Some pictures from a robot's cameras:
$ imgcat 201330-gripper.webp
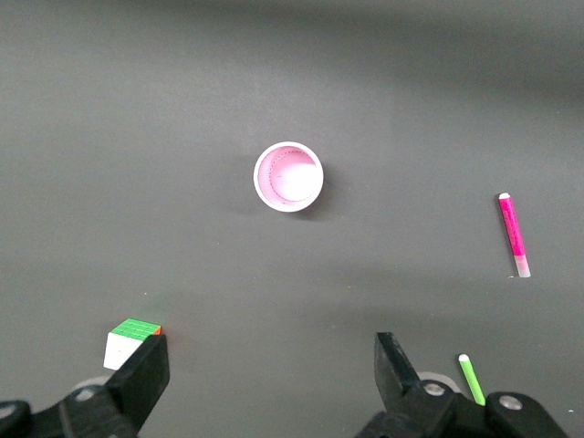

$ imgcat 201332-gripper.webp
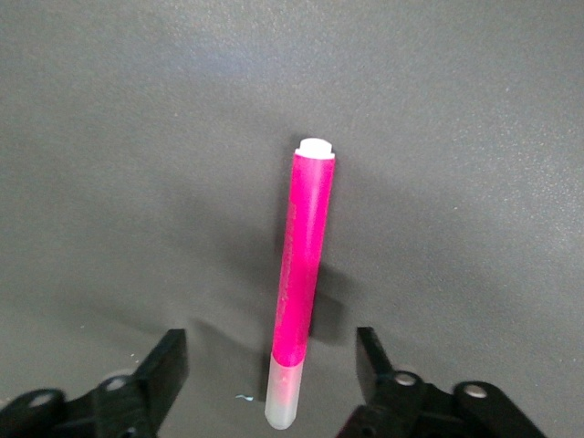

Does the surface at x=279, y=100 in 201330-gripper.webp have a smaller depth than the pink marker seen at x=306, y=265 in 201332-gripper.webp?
no
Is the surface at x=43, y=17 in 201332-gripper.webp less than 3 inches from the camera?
no
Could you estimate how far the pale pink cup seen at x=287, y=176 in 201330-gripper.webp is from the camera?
around 21.1 inches
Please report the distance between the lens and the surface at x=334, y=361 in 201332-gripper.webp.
around 6.5 inches
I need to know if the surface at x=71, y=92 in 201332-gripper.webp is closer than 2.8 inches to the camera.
no
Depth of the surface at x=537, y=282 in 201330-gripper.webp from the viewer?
around 21.1 inches
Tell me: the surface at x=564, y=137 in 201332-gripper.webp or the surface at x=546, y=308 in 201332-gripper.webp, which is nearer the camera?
the surface at x=564, y=137 in 201332-gripper.webp
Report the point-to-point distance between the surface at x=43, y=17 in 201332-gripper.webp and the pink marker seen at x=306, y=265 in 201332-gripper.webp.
around 5.3 inches
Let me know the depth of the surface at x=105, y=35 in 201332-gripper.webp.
around 5.1 inches
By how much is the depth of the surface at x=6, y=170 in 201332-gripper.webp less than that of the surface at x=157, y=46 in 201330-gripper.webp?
15.3 inches
